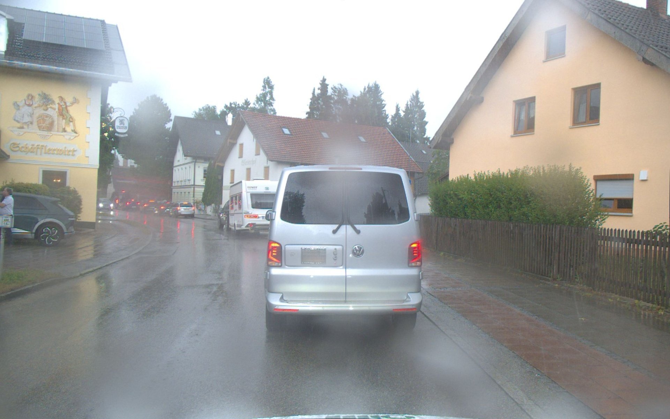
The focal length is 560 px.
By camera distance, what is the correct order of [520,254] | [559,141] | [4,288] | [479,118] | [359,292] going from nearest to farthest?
[359,292] → [4,288] → [520,254] → [559,141] → [479,118]

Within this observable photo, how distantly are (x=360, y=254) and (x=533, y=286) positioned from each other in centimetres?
516

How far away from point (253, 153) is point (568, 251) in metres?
42.2

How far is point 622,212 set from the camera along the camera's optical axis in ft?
53.1

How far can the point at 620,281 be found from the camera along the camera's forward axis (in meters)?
8.93

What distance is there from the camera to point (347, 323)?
619 centimetres

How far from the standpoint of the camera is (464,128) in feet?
73.9

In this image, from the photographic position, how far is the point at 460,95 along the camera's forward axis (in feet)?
71.5

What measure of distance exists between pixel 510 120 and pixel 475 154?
2.11m

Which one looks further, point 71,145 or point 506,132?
point 71,145

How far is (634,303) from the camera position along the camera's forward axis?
8393 millimetres

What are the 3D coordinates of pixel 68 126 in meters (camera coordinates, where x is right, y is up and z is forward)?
(-12.36, 3.42, 25.58)

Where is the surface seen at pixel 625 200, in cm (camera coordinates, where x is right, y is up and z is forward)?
(968, 17, 1917)

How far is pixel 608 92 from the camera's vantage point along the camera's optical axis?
16620mm

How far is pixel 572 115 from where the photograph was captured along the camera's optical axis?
17830 mm

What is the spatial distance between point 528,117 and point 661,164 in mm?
5335

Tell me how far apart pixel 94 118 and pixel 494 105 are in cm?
1785

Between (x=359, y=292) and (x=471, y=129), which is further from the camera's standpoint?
(x=471, y=129)

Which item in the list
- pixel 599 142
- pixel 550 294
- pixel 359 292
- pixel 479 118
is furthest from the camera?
pixel 479 118

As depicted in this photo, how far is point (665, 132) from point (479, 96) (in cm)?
760

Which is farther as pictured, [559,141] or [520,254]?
[559,141]

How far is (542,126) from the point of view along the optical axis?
62.0 feet

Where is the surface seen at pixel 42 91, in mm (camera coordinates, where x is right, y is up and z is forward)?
(-13277, 4845, 25056)
